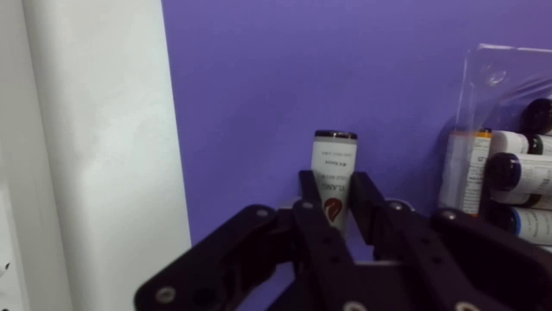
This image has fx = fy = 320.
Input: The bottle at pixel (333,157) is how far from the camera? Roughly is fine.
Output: 17 cm.
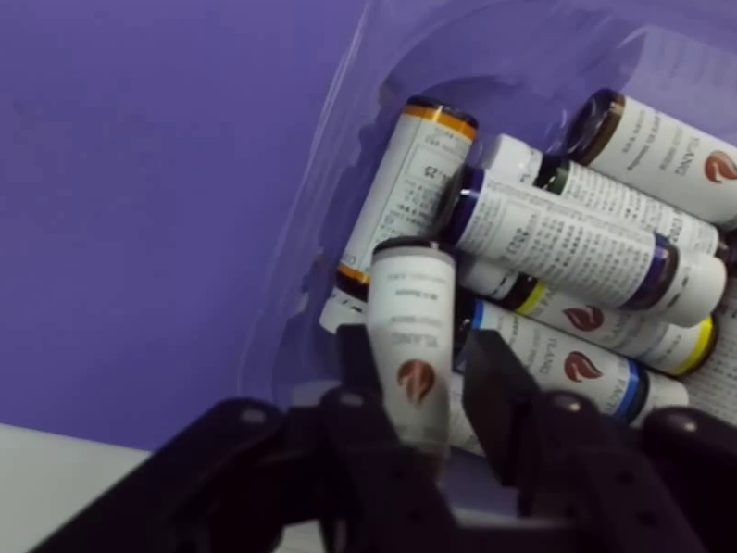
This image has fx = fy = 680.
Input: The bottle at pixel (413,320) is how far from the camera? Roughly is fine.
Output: 17 cm.
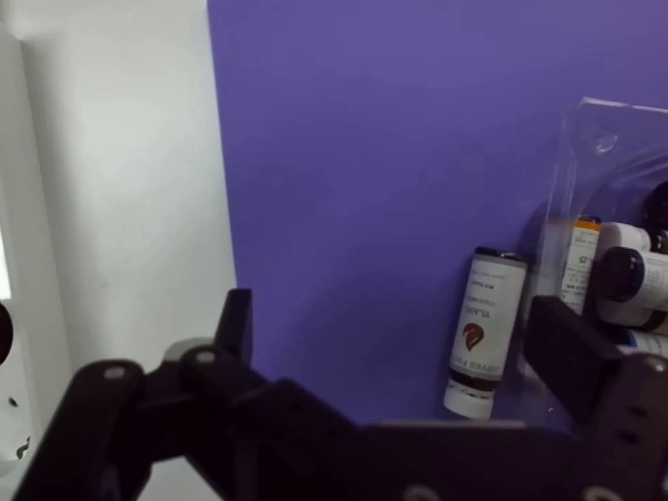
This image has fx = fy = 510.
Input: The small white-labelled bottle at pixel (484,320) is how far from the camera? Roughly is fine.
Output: 24 cm.
